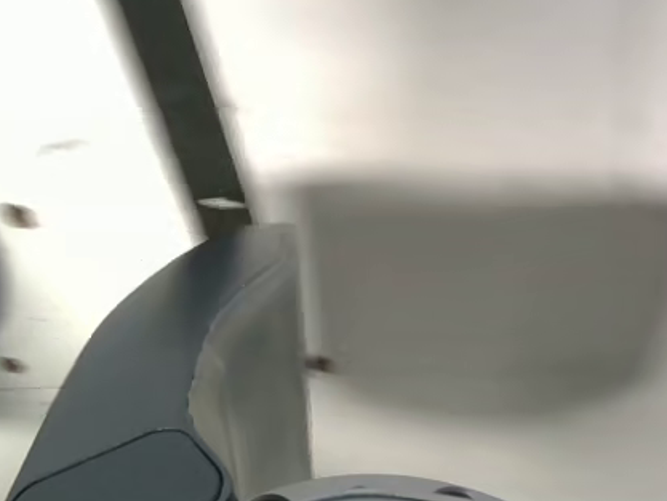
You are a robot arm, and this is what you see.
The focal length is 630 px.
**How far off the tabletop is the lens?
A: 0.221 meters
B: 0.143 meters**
B

